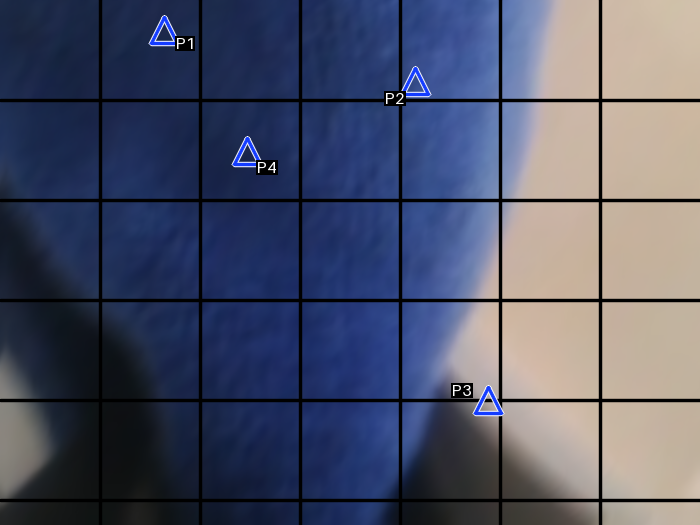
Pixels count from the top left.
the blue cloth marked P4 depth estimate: 8.6 cm.
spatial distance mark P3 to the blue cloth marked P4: 7.7 cm.
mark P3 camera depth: 15.2 cm.
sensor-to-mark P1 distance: 8.5 cm.
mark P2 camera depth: 8.8 cm.
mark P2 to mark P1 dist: 2.2 cm.
